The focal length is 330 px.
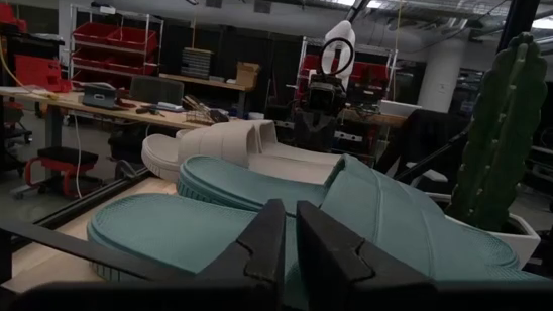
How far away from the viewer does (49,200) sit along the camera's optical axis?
279.5 cm

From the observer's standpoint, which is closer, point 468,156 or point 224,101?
point 468,156

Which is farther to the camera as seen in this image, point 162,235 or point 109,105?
point 109,105

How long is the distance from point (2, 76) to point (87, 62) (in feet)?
9.351

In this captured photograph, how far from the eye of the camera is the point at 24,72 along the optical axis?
2855mm

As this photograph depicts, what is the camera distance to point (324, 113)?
1.911 feet

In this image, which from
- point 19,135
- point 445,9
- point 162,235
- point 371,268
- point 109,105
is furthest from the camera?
point 445,9

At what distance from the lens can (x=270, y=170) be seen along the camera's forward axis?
34.8cm

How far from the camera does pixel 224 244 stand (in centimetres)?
17.4

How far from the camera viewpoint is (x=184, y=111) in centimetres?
292.5

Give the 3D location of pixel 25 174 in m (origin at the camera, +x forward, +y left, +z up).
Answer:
(2.888, 2.328, -0.173)

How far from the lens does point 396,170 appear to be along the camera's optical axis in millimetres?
2542

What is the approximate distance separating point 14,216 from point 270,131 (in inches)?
112.92

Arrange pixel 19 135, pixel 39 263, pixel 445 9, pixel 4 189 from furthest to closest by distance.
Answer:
pixel 445 9
pixel 19 135
pixel 4 189
pixel 39 263

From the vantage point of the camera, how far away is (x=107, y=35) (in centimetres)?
524.1

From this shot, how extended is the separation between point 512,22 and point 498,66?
291 millimetres

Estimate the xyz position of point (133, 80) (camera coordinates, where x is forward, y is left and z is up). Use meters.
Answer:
(3.414, 1.524, 0.801)

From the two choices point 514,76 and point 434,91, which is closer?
point 514,76

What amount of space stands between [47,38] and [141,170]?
10.534 feet

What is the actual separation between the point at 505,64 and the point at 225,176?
1.239 ft

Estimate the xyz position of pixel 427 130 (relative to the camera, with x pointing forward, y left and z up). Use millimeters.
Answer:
(2351, -1060, 173)

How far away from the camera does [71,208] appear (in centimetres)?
52.8
